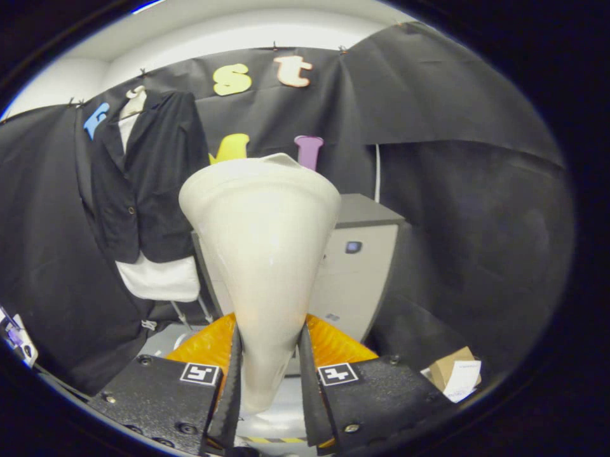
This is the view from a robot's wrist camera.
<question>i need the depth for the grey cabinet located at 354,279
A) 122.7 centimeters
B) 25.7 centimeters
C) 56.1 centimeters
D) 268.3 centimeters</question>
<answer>C</answer>
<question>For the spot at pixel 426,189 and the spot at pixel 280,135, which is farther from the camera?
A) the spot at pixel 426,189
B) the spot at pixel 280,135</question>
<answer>B</answer>
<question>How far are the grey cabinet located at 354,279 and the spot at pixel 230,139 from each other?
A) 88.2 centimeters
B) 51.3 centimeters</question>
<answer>A</answer>
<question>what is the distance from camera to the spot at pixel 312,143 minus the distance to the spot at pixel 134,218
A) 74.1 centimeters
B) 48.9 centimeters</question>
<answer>B</answer>
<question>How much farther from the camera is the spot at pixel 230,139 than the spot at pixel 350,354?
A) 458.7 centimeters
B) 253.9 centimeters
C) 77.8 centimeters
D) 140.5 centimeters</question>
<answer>C</answer>
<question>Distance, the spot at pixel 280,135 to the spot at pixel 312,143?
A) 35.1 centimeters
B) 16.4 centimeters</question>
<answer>B</answer>
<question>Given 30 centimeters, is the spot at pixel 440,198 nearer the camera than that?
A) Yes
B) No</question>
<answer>B</answer>
